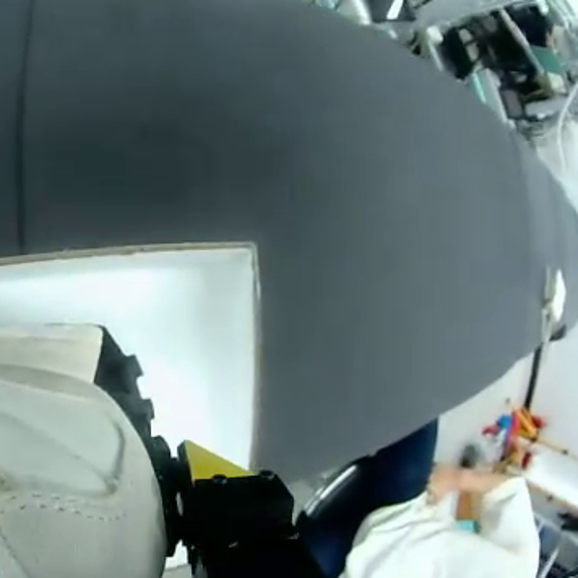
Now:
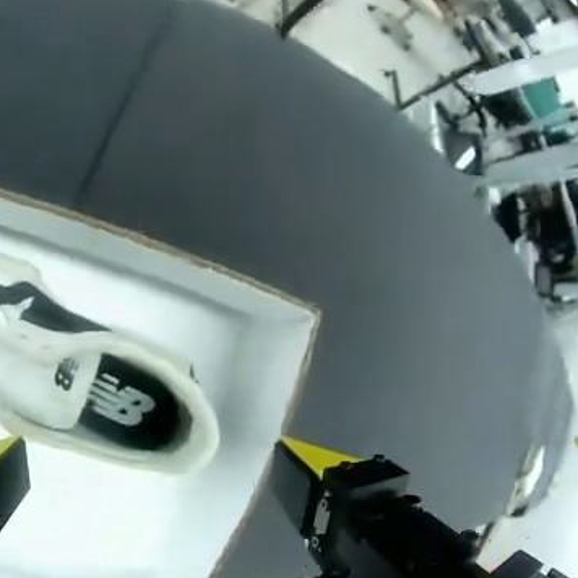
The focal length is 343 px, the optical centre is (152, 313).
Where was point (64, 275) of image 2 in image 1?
[33, 290]
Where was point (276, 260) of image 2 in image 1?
[213, 194]
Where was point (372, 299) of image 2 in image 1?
[324, 191]
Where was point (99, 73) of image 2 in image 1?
out of view
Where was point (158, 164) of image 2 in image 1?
[71, 157]
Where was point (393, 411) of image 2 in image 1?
[383, 287]
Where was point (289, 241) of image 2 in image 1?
[220, 171]
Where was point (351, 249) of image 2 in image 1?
[285, 153]
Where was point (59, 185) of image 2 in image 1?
out of view
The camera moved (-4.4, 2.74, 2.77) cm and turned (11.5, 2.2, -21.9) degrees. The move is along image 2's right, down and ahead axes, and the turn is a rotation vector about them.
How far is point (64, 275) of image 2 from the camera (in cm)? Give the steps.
In image 1: (33, 290)
Lens distortion: too large to triangulate
Depth ≈ 26.9 cm
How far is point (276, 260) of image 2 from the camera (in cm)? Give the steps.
In image 1: (213, 194)
Lens distortion: too large to triangulate
Depth ≈ 31.2 cm
